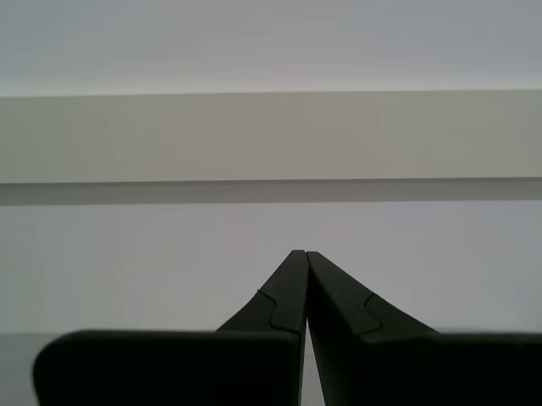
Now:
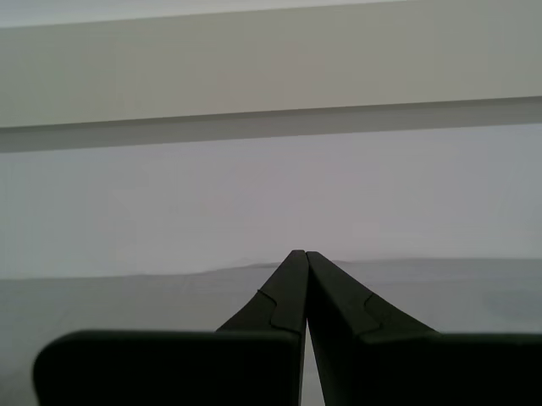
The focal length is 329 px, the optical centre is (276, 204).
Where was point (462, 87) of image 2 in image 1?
[455, 167]
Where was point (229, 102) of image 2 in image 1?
[232, 171]
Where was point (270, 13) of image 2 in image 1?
[276, 95]
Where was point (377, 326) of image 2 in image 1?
on the gripper
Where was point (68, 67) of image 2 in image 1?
[81, 133]
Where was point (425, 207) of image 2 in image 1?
[420, 276]
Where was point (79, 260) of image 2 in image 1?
[69, 314]
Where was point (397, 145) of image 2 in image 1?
[393, 216]
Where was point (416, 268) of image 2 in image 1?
hidden
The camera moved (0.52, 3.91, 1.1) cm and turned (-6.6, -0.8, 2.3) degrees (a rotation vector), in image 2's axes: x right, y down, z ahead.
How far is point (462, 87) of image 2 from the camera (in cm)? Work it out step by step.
In image 1: (455, 167)
Lens distortion: small
With the camera's turn undone = (455, 167) rotated by (6.6, 0.8, -2.3) degrees = (462, 120)
Disparity in y = 120 − 87 = 33 px
Pixels from centre = 120 − 204 = -84 px
Depth = (focal length × move down − pixels from centre × move ahead) ÷ disparity = (329 × 3.91 − (-84) × 1.1) ÷ 33 = (1286.39 − (-92.4)) ÷ 33 = 1378.79 ÷ 33 = 41.8 cm
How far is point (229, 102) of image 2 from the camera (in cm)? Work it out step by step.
In image 1: (232, 171)
Lens distortion: small
With the camera's turn undone = (232, 171) rotated by (6.6, 0.8, -2.3) degrees = (234, 134)
Disparity in y = 134 − 102 = 32 px
Pixels from centre = 134 − 204 = -70 px
Depth = (focal length × move down − pixels from centre × move ahead) ÷ disparity = (329 × 3.91 − (-70) × 1.1) ÷ 32 = (1286.39 − (-77)) ÷ 32 = 1363.39 ÷ 32 = 42.6 cm
